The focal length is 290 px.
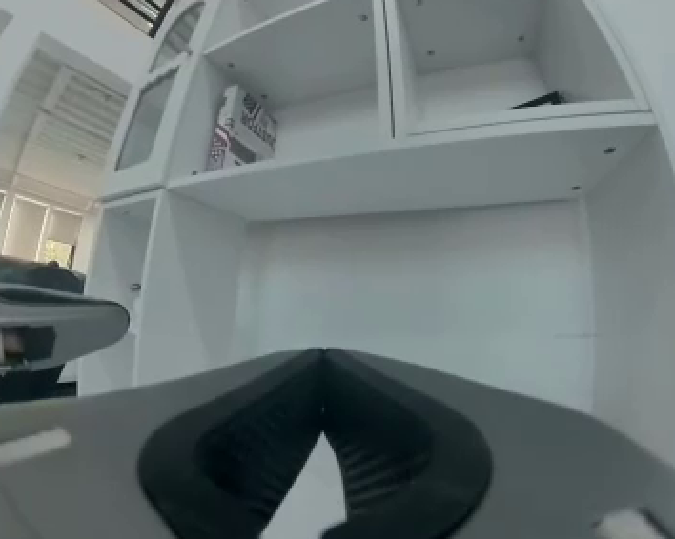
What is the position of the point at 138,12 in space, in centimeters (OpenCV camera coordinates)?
(-162.3, -199.3, 143.0)

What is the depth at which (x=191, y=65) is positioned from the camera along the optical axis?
0.458 meters

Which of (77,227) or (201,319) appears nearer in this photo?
(201,319)

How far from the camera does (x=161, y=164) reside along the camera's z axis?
17.25 inches

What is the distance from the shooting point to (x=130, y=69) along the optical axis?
1.334 meters

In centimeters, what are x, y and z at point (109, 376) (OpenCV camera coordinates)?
(-56.3, 29.4, 61.0)

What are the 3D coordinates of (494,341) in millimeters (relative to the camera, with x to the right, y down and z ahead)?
(266, 130, 465)

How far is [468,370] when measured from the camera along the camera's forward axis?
0.481 metres

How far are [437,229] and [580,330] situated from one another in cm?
30.4

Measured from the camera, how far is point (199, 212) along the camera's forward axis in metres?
0.518

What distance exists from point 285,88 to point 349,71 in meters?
0.167

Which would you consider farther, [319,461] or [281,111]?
[281,111]

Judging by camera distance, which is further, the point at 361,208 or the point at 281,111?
the point at 281,111

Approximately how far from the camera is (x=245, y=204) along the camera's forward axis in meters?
0.527

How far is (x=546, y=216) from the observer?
436mm

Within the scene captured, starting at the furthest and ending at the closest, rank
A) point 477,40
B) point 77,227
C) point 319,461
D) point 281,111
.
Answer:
point 77,227 > point 281,111 > point 319,461 > point 477,40

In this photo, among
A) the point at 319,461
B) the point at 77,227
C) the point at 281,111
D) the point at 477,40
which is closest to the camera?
the point at 477,40

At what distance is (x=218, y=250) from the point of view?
1.887ft

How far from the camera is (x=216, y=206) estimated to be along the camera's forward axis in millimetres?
546

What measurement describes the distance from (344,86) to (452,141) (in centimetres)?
44.4

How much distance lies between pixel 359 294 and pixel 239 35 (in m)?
0.579

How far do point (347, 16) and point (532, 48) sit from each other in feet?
1.236

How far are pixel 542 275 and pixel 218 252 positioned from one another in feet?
2.008
